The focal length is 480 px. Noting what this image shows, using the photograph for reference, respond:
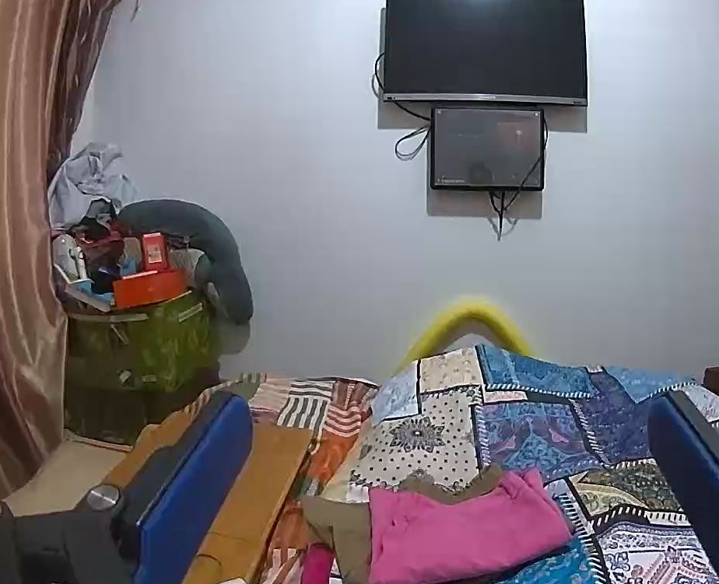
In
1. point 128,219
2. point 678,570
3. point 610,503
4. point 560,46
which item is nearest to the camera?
point 678,570

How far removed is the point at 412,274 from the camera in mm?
1740

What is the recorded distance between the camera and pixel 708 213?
1.49 metres

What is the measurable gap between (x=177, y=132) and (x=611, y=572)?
6.462 feet

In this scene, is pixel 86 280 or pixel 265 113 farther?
pixel 265 113

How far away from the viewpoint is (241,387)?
47.14 inches

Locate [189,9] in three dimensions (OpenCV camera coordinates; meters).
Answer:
(-0.784, -1.164, 1.694)

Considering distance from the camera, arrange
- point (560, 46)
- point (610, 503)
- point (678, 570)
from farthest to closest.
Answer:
1. point (560, 46)
2. point (610, 503)
3. point (678, 570)

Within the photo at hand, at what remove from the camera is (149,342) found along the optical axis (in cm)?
146.5

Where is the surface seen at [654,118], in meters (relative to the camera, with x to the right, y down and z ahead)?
(1.089, -0.652, 1.455)

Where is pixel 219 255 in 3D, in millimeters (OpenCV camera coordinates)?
(-517, -126, 1695)

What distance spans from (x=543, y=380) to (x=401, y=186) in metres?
0.97

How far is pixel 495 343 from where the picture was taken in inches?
67.75

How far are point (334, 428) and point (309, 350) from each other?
0.80 m

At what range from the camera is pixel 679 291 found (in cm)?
157.3

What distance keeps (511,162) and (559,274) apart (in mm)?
455

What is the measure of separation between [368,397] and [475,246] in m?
0.78

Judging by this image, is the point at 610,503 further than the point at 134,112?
No

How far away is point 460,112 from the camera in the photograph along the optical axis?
59.96 inches

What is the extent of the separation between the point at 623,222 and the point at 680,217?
0.25 m

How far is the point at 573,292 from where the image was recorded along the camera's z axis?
165.0 centimetres

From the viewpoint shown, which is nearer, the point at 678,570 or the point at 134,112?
the point at 678,570

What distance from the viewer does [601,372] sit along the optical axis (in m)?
0.97
